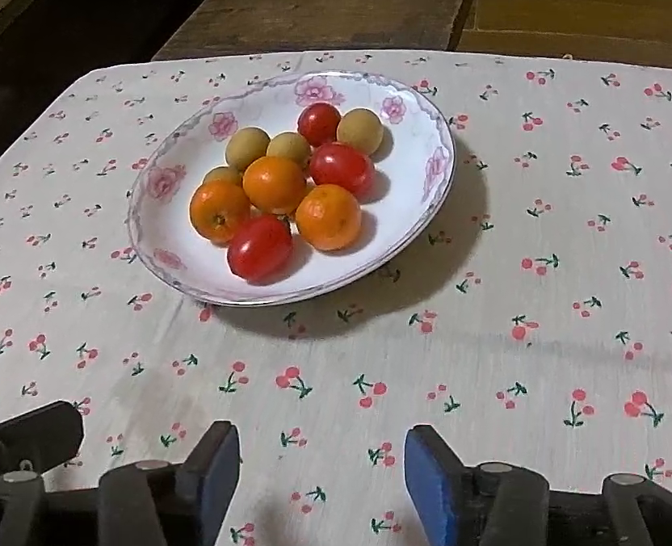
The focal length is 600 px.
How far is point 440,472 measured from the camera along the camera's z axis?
0.109m

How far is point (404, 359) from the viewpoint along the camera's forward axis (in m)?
0.276

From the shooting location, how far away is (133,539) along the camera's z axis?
0.070 metres

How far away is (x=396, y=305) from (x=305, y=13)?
13.74 inches

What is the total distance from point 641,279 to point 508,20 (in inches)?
30.47

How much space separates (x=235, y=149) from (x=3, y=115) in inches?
12.35

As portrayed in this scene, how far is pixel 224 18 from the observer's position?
0.553 metres

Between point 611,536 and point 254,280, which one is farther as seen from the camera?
point 254,280

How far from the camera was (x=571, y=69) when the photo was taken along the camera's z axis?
37.7cm

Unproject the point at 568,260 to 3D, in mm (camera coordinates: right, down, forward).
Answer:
(118, -7, 290)

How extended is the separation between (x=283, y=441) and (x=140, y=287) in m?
0.134

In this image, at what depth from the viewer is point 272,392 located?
0.921 ft

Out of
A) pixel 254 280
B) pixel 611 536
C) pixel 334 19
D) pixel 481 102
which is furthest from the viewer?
pixel 334 19

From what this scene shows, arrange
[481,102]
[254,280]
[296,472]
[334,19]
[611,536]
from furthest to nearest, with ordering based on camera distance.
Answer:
[334,19] > [481,102] > [254,280] > [296,472] > [611,536]

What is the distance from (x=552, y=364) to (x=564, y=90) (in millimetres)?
203

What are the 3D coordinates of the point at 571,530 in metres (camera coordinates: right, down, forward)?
(0.038, 0.040, 0.084)

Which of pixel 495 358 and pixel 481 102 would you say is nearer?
pixel 495 358

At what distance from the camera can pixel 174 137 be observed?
0.368m

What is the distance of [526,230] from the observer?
308 mm

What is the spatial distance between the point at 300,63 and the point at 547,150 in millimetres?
206

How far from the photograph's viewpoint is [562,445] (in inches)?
9.28

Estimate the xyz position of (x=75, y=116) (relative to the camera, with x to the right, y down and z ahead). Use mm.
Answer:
(-227, -139, 481)

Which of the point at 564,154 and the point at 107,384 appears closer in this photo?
the point at 107,384
